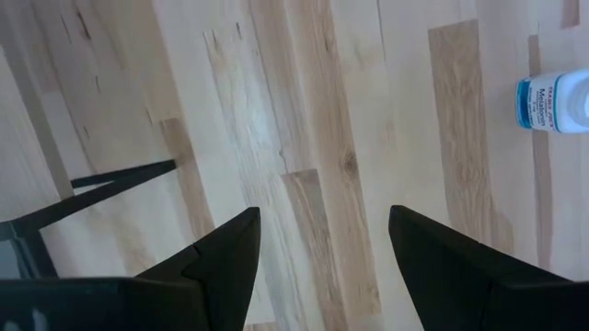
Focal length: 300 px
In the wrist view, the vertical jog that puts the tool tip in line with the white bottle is 3.1 centimeters up.
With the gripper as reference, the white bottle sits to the right.
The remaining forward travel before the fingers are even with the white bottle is 15.4 centimeters.
